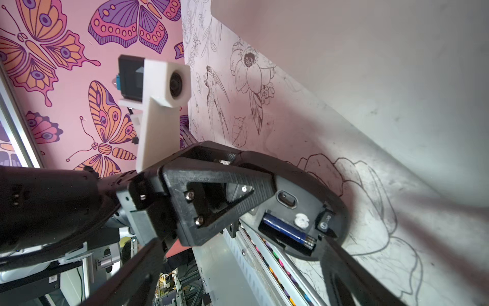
[INFO] the blue battery at pixel column 274, row 222 lateral position vs fingertips: right 2.5 cm
[INFO] end effector advance needed to reach the blue battery at pixel column 274, row 222: 3.2 cm
